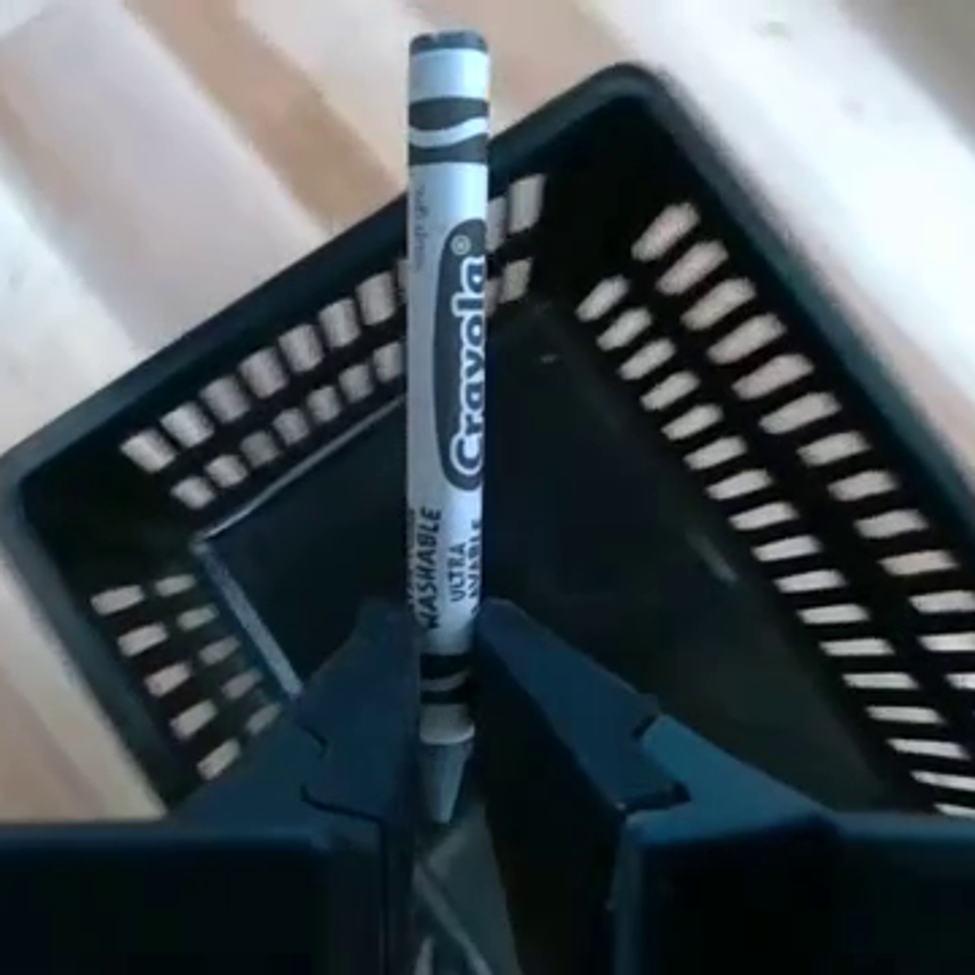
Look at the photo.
Measured against the claw, the black tray near (748, 540) lies right.
In the wrist camera image, the vertical offset of the grey-white crayon near (459, 391) from the gripper's pointing line is 3.5cm up.
